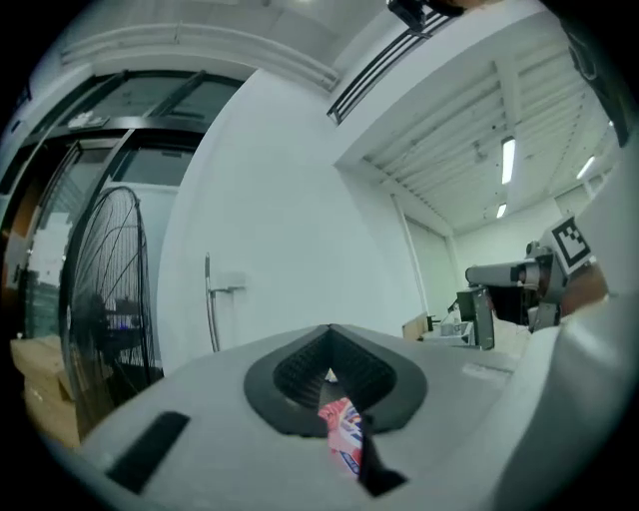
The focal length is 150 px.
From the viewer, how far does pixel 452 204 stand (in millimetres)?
2694

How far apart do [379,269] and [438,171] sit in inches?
77.29

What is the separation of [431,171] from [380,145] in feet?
3.451

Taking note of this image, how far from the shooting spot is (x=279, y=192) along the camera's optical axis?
955mm

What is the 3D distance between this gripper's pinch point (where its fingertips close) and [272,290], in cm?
71.8

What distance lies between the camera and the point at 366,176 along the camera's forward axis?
172.5 centimetres

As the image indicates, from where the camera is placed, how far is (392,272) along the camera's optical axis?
4.726 ft

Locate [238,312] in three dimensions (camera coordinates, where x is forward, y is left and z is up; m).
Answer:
(0.631, 0.402, -0.284)

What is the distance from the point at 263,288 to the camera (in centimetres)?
73.5

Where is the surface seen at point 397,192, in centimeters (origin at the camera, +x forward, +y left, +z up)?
(211.2, -115.8, 94.7)

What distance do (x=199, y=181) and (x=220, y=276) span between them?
56.4 centimetres

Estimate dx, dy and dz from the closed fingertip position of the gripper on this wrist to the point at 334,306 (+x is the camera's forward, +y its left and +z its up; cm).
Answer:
(83.8, -6.9, -29.8)

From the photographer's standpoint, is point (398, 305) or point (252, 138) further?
point (398, 305)

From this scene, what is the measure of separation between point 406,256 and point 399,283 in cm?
45.5

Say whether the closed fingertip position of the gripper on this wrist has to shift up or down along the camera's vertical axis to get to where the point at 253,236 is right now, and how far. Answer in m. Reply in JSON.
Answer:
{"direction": "up", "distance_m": 0.147}

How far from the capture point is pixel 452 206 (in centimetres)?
276.7

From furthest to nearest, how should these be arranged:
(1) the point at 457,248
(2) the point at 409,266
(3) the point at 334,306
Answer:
(1) the point at 457,248
(2) the point at 409,266
(3) the point at 334,306

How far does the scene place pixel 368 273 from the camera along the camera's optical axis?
4.025 ft

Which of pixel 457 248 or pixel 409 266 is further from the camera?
pixel 457 248

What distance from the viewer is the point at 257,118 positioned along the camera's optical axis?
3.394 feet

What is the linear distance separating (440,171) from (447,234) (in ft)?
9.729

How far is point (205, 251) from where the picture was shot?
0.618m

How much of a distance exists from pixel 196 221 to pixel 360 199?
1.418m

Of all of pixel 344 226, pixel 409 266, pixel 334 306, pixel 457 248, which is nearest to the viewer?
pixel 334 306

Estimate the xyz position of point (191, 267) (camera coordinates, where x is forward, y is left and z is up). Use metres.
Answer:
(0.558, 0.602, -0.069)

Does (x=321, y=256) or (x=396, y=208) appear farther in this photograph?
(x=396, y=208)

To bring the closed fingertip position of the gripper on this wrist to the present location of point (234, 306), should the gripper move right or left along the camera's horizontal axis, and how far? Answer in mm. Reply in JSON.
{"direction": "left", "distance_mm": 427}
